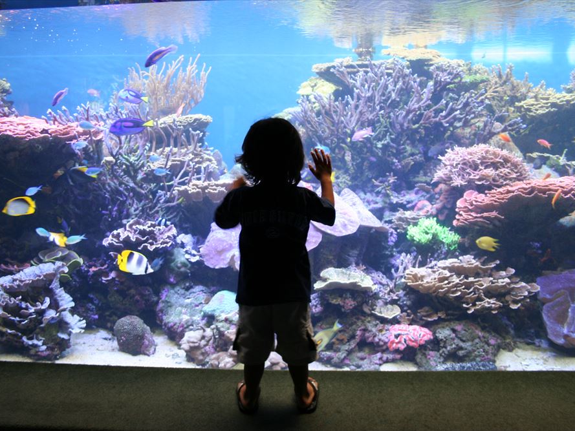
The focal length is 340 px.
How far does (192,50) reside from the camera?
20787 millimetres

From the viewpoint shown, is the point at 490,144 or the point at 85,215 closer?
the point at 85,215

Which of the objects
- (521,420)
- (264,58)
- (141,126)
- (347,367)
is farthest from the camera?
(264,58)

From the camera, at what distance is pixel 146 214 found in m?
6.10

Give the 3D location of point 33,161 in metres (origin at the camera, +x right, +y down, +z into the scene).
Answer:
(-4.11, -0.87, 5.32)

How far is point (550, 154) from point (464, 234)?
3.90m

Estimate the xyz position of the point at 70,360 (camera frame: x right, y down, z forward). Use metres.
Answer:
(-2.82, 1.89, 4.29)

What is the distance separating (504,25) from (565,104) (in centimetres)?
619

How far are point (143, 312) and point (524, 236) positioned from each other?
6.13 metres

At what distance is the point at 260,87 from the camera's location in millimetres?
38078

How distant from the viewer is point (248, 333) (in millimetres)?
1530

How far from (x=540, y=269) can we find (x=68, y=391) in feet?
20.2

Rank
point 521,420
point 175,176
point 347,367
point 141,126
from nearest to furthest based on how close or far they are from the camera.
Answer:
point 521,420 → point 347,367 → point 141,126 → point 175,176

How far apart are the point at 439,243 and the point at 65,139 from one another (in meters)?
6.59

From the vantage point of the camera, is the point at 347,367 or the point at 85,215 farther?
the point at 85,215

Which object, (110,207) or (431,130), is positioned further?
(431,130)

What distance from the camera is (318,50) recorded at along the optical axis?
19804mm

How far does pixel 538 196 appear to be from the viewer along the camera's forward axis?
494cm

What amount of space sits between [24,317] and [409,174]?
24.2 ft

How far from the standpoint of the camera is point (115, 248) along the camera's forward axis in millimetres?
5334

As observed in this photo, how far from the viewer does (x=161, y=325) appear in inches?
207

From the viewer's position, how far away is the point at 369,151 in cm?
779

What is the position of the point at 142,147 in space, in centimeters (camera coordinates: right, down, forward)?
(-330, -154, 754)
